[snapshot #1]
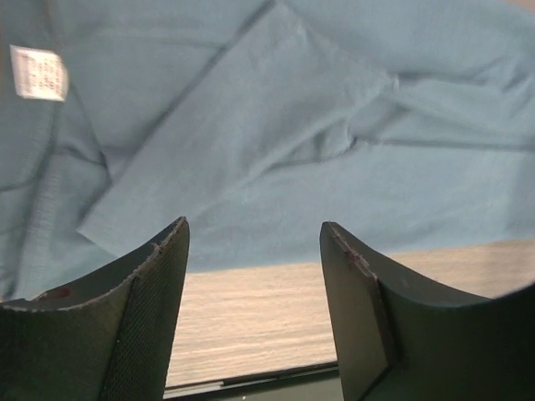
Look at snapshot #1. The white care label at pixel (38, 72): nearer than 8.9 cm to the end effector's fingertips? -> nope
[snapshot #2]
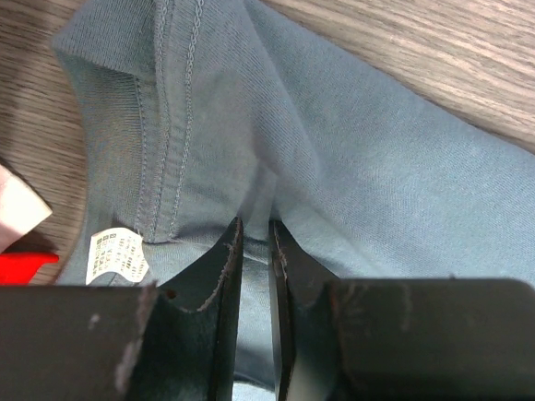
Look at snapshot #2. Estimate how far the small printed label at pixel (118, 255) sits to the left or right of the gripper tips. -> left by 6.0 cm
